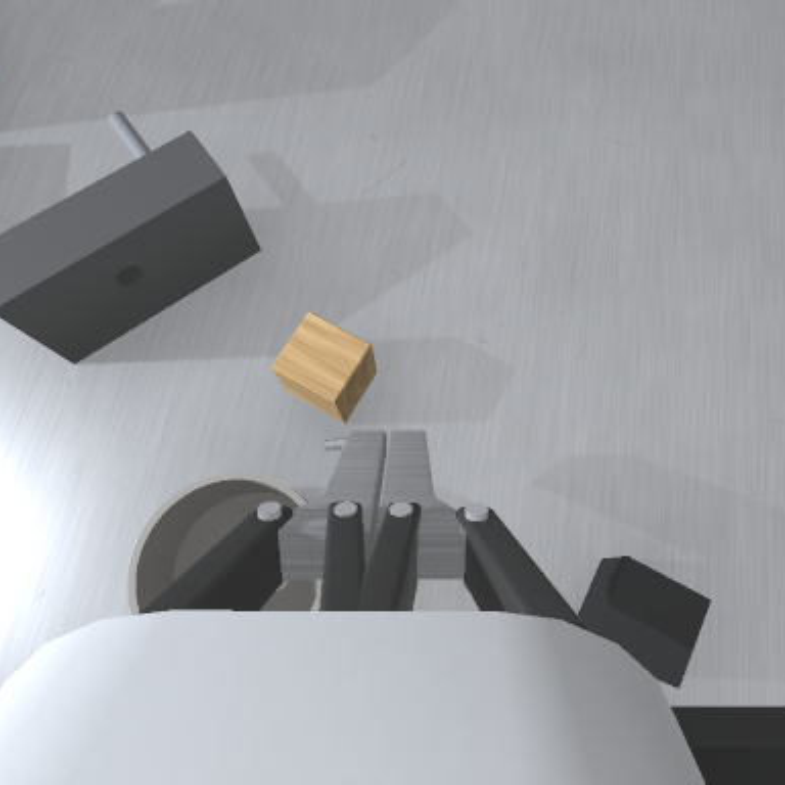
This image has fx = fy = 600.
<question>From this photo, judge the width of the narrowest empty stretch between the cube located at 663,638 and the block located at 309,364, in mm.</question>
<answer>93 millimeters.</answer>
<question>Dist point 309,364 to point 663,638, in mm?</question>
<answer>124 millimeters.</answer>
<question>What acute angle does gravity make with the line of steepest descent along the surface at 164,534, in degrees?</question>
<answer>1°.</answer>
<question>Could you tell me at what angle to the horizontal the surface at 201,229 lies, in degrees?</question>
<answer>90°.</answer>
